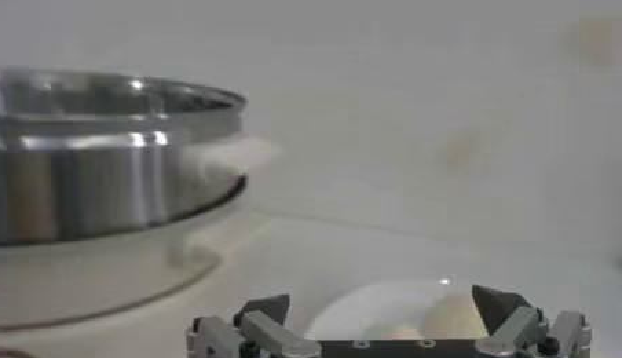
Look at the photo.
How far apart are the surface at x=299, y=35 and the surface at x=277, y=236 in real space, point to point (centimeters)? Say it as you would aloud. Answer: Twenty-nine centimetres.
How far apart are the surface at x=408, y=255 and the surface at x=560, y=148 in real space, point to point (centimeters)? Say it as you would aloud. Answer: Twenty-eight centimetres.
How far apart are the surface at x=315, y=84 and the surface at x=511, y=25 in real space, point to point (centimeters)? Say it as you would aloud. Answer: Twenty-nine centimetres.
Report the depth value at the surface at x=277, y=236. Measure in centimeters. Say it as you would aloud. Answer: Sixty-five centimetres.
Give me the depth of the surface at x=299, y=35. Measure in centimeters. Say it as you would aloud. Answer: Sixty-eight centimetres.
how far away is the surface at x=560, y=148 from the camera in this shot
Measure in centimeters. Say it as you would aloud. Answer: Sixty-three centimetres.
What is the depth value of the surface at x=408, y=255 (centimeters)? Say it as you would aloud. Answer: Sixty-eight centimetres.
